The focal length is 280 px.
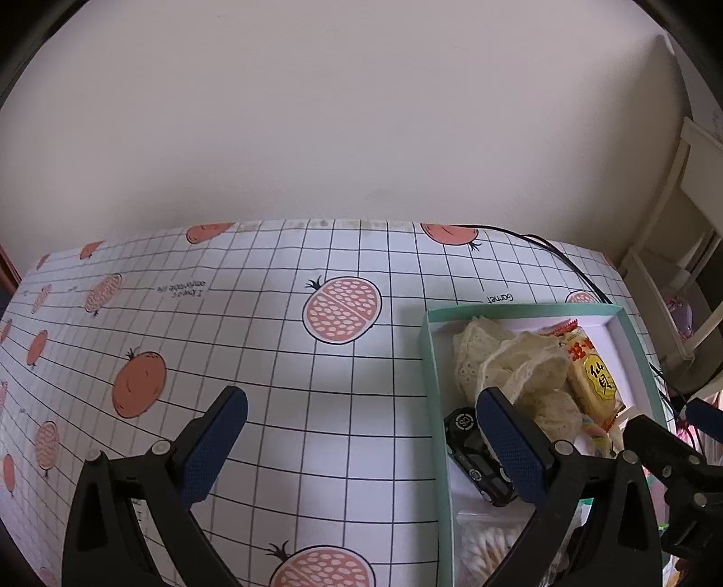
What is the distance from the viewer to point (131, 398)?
0.169 m

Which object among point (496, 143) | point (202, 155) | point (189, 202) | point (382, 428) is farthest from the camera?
point (189, 202)

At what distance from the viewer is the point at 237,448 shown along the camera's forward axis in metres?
0.156

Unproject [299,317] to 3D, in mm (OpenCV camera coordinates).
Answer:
(-49, 7, 222)

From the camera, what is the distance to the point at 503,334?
0.166 metres

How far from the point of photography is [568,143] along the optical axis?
0.221 m

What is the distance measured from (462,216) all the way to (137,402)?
0.411 meters

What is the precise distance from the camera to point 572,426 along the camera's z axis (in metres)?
0.117

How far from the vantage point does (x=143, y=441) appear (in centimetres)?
14.9

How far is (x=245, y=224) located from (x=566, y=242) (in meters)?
0.453

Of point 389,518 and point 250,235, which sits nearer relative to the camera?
point 389,518

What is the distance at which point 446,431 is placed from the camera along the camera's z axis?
0.151m

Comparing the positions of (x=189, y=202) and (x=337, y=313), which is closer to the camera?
(x=337, y=313)

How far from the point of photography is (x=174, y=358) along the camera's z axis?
0.640 feet

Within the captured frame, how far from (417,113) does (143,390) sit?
371 millimetres

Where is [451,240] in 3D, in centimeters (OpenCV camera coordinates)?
(9.7, -7.2, 28.0)

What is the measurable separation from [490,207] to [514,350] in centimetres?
24.7
